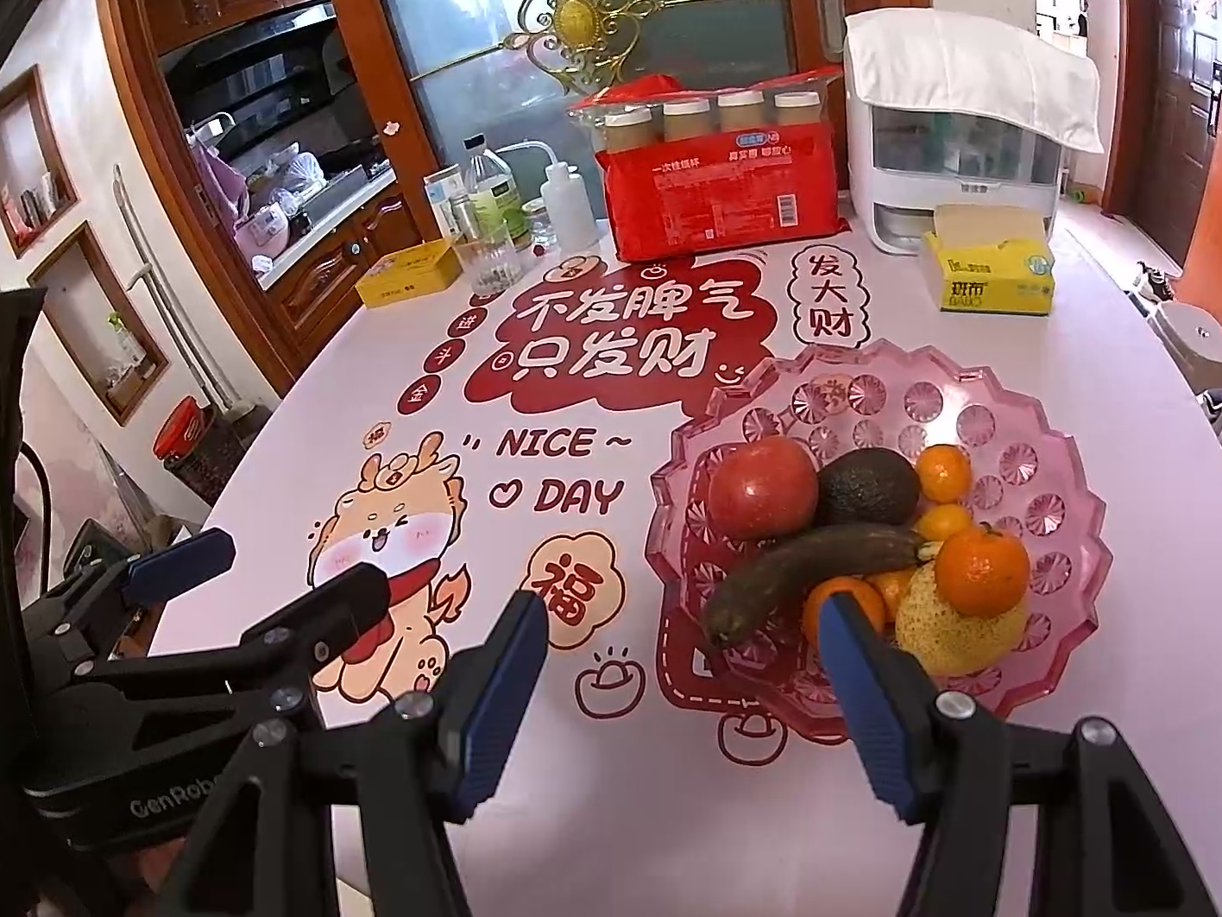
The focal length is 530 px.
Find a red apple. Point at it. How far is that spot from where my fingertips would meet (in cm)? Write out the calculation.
Where the fingertips would meet: pixel (686, 607), depth ≈ 12.9 cm
Red apple: pixel (764, 487), depth ≈ 28.1 cm
Ahead = object depth − fingertip depth = 28.1 − 12.9 = 15.2 cm
Right of the fingertips ≈ 4.3 cm
Down from the fingertips ≈ -2.3 cm
Straight-line distance = √(ahead² + right² + down²) = √(15.2² + 4.3² + (-2.3)²) = 16.0 cm
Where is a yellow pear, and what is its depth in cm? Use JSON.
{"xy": [949, 632], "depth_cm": 21.3}
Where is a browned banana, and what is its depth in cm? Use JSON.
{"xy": [811, 567], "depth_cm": 26.6}
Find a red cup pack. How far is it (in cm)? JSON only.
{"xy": [725, 196], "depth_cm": 56.5}
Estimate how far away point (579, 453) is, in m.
0.435
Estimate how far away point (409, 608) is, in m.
0.359
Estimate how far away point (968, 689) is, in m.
0.217
